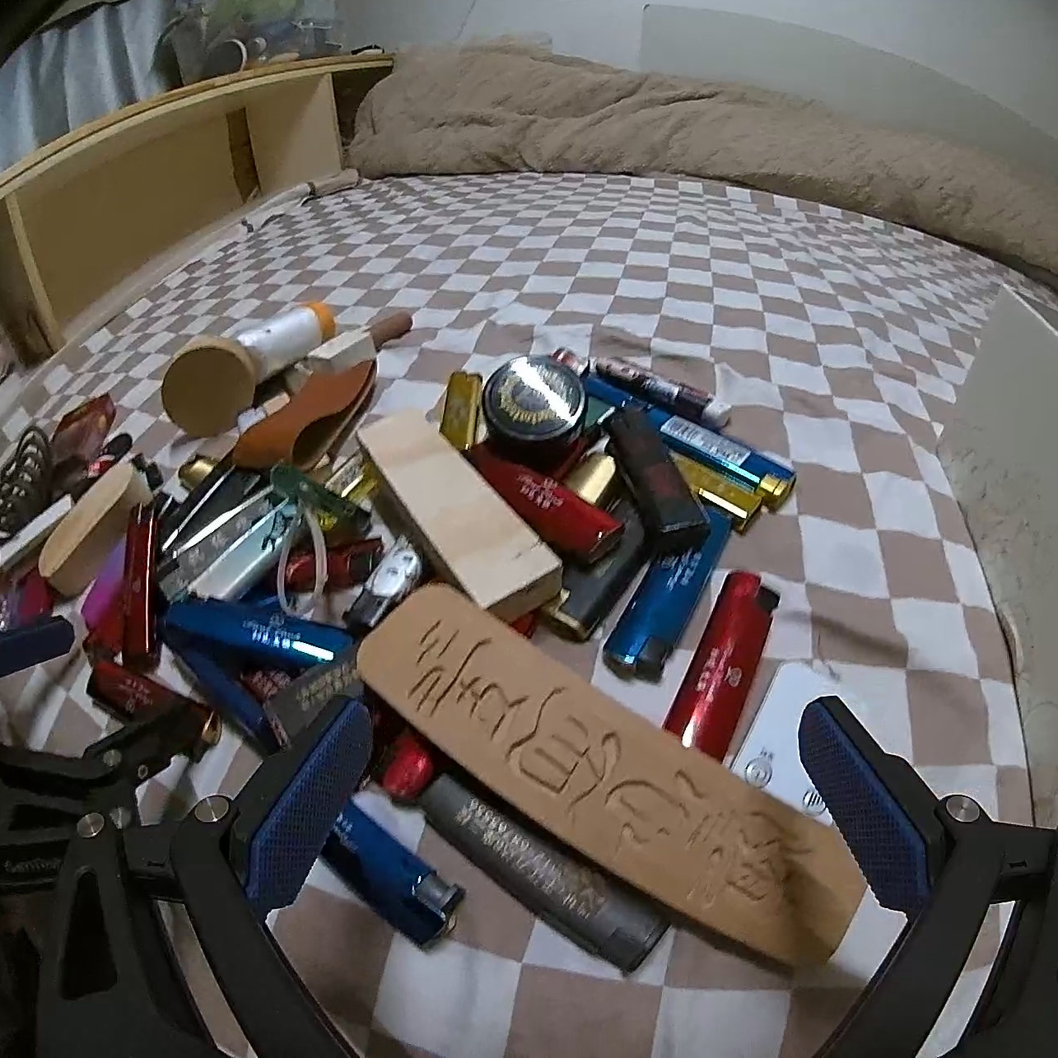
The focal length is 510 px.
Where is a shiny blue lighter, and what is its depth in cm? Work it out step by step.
Position in the image: (649, 628)
Edges: (643, 578), (696, 605)
Apparent size = √((696 - 643)² + (605 - 578)²) = 59 px
Physical size ≈ 2.2 cm
Depth = focal length × physical size / apparent size = 510 × 2.2 / 59 = 19.0 cm
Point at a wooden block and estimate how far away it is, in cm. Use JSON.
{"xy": [654, 810], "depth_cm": 12.3}
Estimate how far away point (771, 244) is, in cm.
45.8
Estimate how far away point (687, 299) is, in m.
0.356
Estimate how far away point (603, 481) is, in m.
0.221
